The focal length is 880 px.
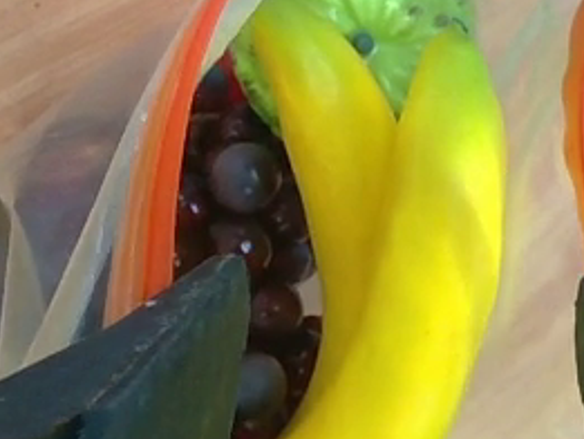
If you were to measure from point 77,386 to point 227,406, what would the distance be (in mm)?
50

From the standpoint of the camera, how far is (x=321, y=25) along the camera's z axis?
236 millimetres

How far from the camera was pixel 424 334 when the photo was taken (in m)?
0.212

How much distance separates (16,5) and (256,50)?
0.177 meters

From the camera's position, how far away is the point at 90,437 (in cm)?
8.6

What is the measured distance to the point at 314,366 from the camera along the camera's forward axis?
259mm

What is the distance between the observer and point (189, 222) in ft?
0.829

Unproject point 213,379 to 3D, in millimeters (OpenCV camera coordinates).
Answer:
(-11, 24, 133)

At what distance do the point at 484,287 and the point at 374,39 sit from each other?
76 millimetres

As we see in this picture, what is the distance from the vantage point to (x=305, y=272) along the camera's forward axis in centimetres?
26.1

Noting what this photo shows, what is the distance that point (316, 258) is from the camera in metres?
0.240

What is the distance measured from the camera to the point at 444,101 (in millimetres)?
226

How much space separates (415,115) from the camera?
0.228 m

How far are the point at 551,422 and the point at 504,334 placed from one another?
1.76 inches

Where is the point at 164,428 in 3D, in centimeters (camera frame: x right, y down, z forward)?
(-1.5, 2.5, 10.9)

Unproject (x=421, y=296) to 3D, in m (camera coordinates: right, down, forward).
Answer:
(0.032, 0.019, 0.212)
